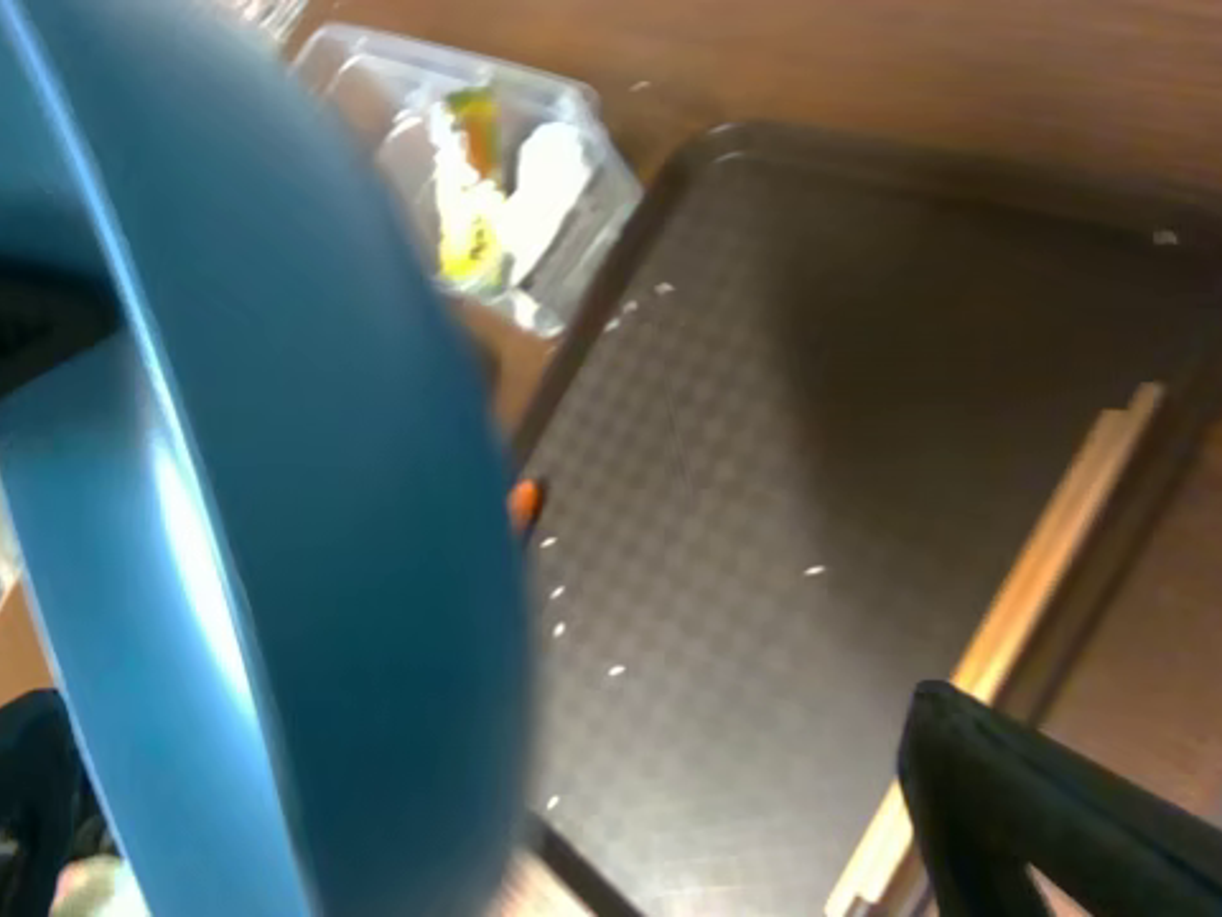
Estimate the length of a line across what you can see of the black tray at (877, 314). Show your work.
True size ≈ 39.5 cm
Opposite edges: (602, 868), (1011, 166)
Apparent size = √((1011 - 602)² + (868 - 166)²) = 812 px
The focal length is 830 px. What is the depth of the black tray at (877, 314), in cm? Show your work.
Distance = focal length × true size / apparent size = 830 × 39.5 / 812 = 40.4 cm
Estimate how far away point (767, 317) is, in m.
0.445
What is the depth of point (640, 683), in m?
0.424
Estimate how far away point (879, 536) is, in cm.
37.7
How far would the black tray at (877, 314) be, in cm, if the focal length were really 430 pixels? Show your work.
Distance = focal length × true size / apparent size = 430 × 39.5 / 812 = 20.9 cm
